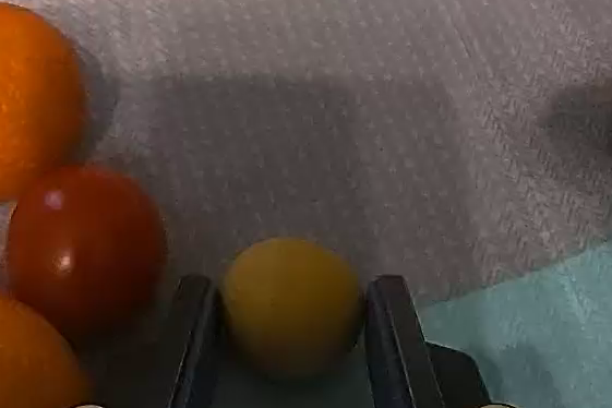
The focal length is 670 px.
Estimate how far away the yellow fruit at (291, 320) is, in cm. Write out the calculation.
True span ≈ 2.5 cm
Endpoints: (291, 238), (291, 378)
Span in pixels = 378 - 238 = 140 px
Depth = focal length × true span / span in pixels = 670 × 2.5 / 140 = 12.0 cm
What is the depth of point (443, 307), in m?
0.137
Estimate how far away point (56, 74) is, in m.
0.127
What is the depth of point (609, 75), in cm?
16.9
